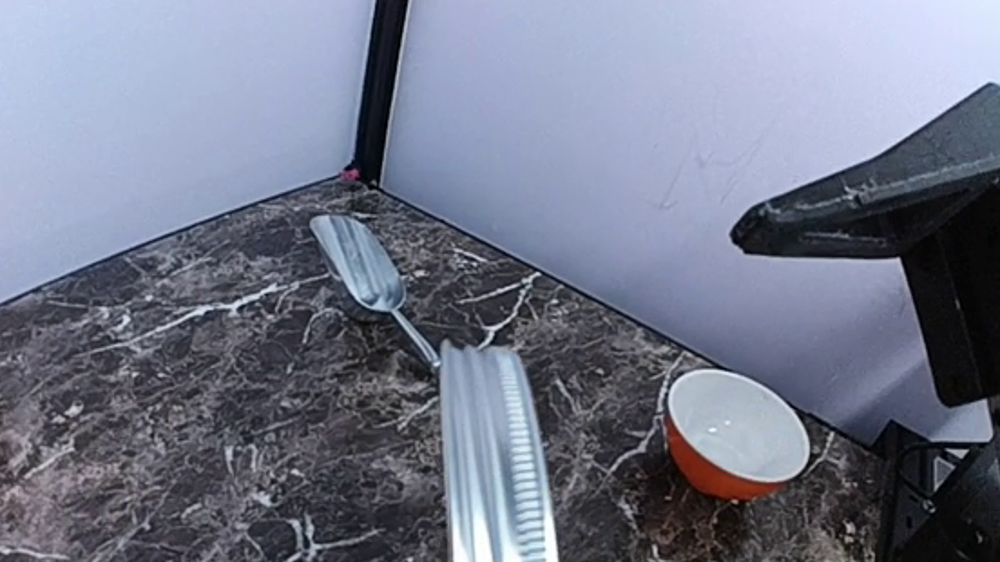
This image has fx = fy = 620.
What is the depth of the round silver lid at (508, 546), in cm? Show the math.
True size ≈ 1.2 cm
Edges: (452, 551), (555, 543)
Size in pixels = √((555 - 452)² + (551 - 543)²) = 103 px
Depth = focal length · true size / size in pixels = 620 · 1.2 / 103 = 7.2 cm
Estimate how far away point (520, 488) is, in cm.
7.4
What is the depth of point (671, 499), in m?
0.433
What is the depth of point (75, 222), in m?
0.490
